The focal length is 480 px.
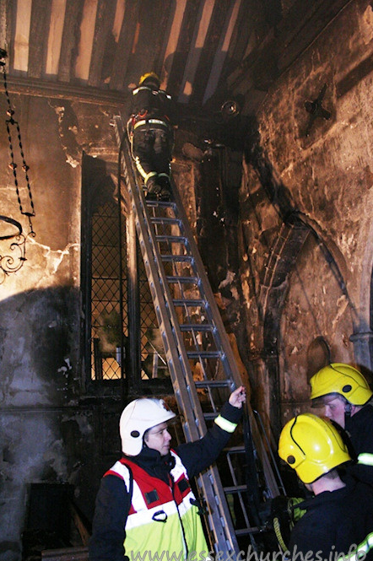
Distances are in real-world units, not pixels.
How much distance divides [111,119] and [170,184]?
7.72 feet

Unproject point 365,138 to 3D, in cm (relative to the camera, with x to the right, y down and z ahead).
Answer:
(189, -149, 505)

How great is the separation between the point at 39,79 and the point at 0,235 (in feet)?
8.56

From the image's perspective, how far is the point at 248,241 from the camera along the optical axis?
24.7 feet

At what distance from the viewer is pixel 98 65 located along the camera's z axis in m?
7.40

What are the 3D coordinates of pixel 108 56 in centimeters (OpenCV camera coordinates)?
(-122, -351, 749)

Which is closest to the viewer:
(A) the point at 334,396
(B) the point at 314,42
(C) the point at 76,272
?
(A) the point at 334,396

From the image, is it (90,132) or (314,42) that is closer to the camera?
(314,42)

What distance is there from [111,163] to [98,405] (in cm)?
387

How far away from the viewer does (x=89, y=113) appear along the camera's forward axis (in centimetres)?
778

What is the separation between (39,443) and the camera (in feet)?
20.4

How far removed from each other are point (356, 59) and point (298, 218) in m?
2.00

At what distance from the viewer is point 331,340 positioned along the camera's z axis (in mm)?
6274

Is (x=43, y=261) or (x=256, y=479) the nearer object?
(x=256, y=479)

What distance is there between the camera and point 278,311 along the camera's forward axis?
7.14 metres

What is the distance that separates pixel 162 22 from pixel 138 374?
5309 mm

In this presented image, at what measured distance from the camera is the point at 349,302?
201 inches

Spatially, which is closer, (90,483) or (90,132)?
(90,483)

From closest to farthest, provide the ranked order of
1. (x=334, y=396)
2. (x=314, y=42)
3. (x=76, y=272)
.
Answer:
(x=334, y=396), (x=314, y=42), (x=76, y=272)

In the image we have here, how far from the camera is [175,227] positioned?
8.14 m

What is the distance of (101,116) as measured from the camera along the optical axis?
7.83m

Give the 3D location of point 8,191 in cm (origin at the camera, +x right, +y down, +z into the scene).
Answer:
(-264, -132, 706)

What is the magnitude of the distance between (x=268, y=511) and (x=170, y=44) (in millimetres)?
6782
